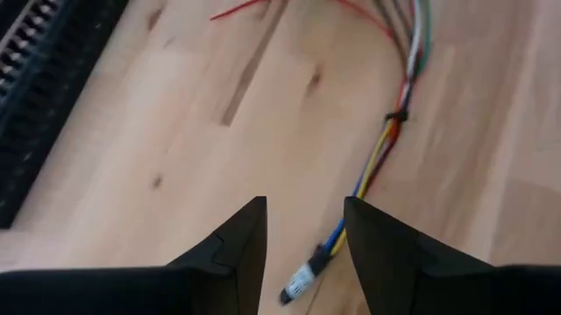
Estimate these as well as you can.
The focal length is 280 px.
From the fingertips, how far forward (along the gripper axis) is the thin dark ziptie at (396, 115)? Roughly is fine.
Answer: 3 inches
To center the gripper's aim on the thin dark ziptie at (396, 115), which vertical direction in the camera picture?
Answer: Up
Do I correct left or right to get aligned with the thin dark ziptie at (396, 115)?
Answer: Right
